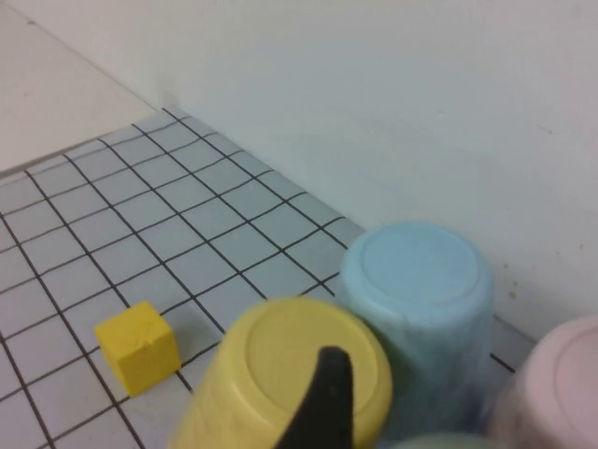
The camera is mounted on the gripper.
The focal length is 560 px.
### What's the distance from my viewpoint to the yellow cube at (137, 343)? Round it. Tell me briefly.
From where the picture was taken, the yellow cube at (137, 343) is about 33 centimeters away.

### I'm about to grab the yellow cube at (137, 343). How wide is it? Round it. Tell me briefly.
For the yellow cube at (137, 343), the width is 4 centimeters.

